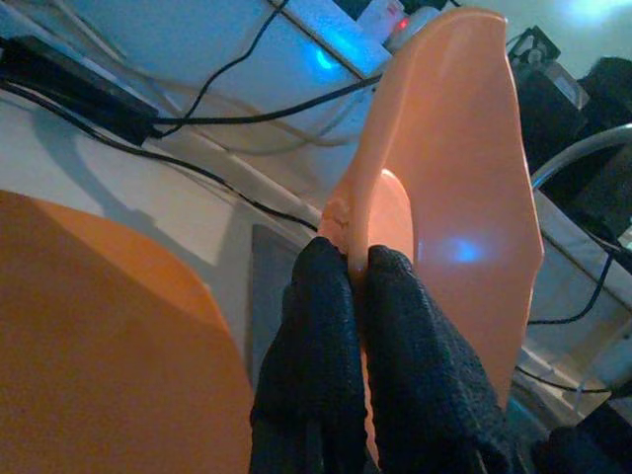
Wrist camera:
From the lens, point column 405, row 183 is about 200 mm away.
Out of point column 594, row 415 and point column 305, row 130, the one further from the camera is point column 594, row 415.
Of point column 134, row 76 and point column 287, row 401, the camera is closer to point column 287, row 401.
The depth of point column 261, row 35 is 413 mm.
